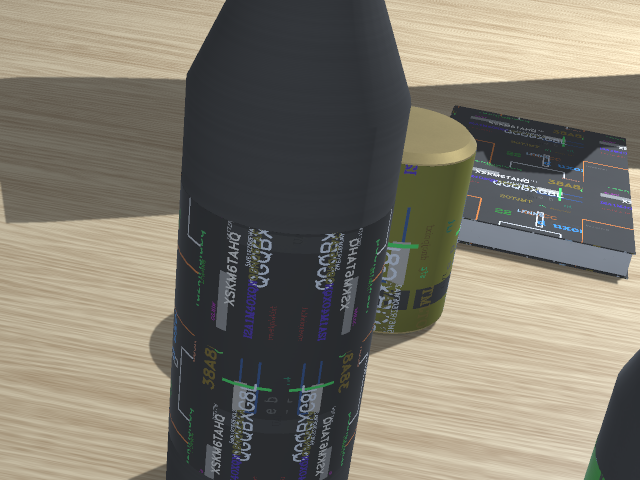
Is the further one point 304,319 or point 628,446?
point 304,319

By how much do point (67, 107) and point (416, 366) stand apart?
1.293ft

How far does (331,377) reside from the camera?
348 mm

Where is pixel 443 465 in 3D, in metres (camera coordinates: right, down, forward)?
(0.057, 0.104, 0.449)

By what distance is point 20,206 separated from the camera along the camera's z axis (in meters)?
0.618

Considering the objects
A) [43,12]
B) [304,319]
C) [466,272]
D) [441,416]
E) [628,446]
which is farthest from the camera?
[43,12]

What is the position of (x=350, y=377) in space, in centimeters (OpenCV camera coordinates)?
(1.1, 5.0, 35.7)

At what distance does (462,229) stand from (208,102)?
0.361 metres

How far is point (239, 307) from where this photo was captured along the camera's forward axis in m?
0.328

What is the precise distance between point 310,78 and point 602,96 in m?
0.711

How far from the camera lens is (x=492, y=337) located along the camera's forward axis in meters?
0.548

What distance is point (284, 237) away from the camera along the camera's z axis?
312 mm

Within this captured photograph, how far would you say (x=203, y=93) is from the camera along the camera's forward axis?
0.307m

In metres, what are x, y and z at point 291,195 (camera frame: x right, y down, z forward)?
(-0.009, -0.014, 0.305)

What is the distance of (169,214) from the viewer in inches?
24.85

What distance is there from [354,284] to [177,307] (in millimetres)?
68

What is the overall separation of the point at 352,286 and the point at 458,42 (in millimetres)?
762

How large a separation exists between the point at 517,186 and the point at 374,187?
0.389 meters

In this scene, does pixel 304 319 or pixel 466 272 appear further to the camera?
pixel 466 272

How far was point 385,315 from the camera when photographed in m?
0.526

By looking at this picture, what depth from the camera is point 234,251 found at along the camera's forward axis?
31.9cm

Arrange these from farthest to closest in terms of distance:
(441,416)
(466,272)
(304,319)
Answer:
(466,272), (441,416), (304,319)
